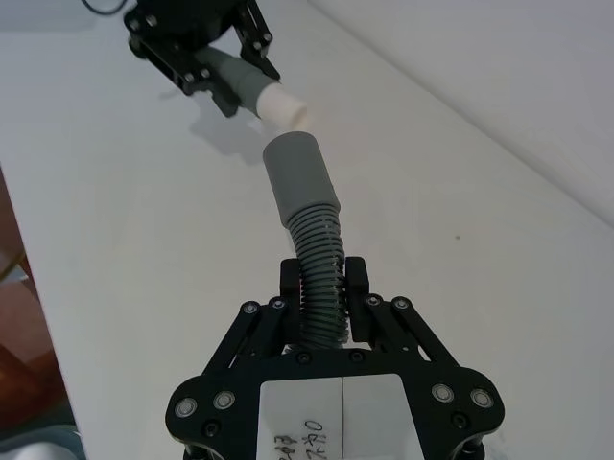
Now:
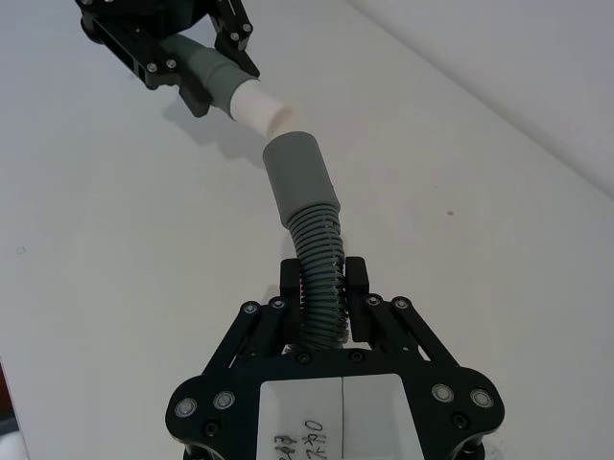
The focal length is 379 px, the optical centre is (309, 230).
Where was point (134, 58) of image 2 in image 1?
moved
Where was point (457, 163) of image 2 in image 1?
[467, 199]
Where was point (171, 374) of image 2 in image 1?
hidden
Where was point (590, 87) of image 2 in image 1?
[587, 128]
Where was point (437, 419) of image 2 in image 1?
on the gripper
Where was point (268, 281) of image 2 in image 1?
hidden
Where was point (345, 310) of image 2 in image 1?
on the gripper
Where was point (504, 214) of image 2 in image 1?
[513, 245]
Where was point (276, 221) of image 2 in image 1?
hidden
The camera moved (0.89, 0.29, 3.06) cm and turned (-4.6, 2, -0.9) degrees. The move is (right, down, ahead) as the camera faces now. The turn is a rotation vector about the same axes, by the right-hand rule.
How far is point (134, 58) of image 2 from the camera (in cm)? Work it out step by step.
In image 1: it moved, so can't triangulate
Estimated depth ~ 18.7 cm
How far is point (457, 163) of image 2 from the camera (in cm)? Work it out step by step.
In image 1: (467, 199)
Lens distortion: small
Without the rotation = (467, 199) rotated by (4.6, -2, 0.9) degrees = (454, 171)
Parallax in y = 171 - 163 = 8 px, too small to triangulate
Estimated depth ~ 33.1 cm
